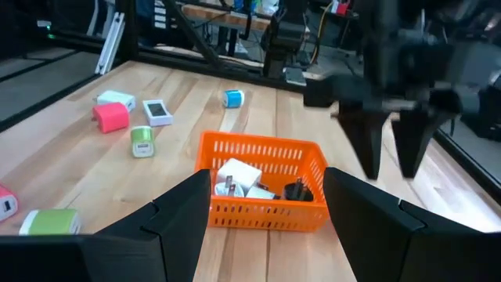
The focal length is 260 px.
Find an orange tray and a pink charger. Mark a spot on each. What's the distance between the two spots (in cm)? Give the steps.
Orange tray: pixel (290, 159), depth ≈ 34.6 cm
Pink charger: pixel (110, 113), depth ≈ 36.7 cm
Offset across the image ≈ 26.3 cm
Depth offset = 36.7 − 34.6 = 2.1 cm
Total distance = √(offset across the image² + depth offset²) = √(26.3² + 2.1²) = 26.4 cm
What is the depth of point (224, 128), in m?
0.44
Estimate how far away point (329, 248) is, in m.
0.28
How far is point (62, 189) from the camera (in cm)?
27.9
